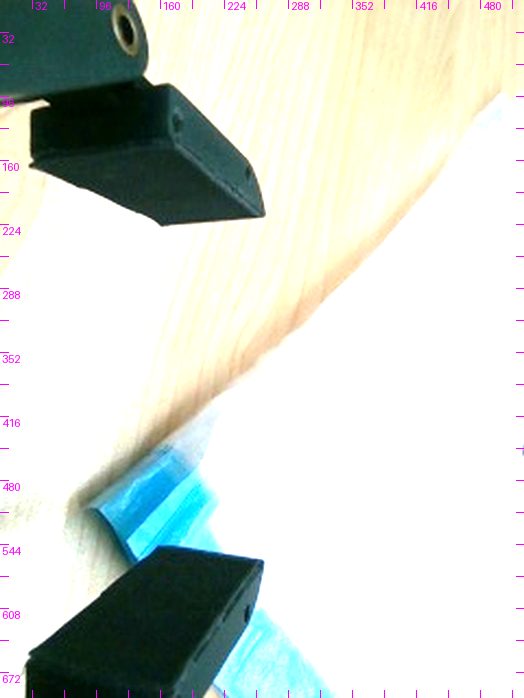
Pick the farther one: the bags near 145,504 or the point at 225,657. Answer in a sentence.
Comparing the point at 225,657 and the bags near 145,504, the more distant object is the bags near 145,504.
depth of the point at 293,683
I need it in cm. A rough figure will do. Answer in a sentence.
The camera sees the point at 293,683 at a depth of 17 centimeters.
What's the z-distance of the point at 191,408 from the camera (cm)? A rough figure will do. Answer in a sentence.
The distance between the lens and the point at 191,408 is 16 centimeters.
